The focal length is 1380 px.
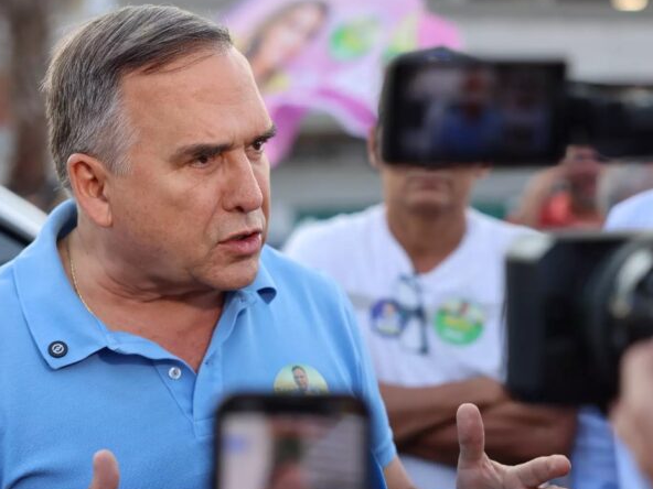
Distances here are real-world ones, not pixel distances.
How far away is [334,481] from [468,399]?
2.52 meters

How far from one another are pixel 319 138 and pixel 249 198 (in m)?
23.1

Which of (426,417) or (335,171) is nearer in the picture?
(426,417)

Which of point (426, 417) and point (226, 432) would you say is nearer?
point (226, 432)

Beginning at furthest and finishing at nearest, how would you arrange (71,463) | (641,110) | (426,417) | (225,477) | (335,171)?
(335,171) > (426,417) > (71,463) > (641,110) > (225,477)

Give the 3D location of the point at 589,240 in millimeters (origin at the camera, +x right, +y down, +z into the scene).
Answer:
(289, -4, 1512)

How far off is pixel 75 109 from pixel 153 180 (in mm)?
226

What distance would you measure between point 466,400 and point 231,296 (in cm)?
127

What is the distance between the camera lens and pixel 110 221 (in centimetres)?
258

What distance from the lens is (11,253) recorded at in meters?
3.25

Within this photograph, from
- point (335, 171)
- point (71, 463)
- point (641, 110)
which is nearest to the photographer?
point (641, 110)

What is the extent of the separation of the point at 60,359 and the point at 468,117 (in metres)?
1.15

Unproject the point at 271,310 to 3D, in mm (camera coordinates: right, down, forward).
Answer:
(-105, 127, 2665)

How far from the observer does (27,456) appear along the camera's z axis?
2301mm

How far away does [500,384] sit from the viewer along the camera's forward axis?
378cm

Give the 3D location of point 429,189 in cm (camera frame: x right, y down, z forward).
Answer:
(29, -16, 394)

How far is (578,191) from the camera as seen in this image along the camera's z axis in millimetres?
6288

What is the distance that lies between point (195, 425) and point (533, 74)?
1.16 m

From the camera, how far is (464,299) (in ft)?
12.7

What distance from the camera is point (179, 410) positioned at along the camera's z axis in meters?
2.41

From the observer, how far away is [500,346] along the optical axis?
3.80m

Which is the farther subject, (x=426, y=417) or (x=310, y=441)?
(x=426, y=417)

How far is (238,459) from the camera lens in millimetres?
1231
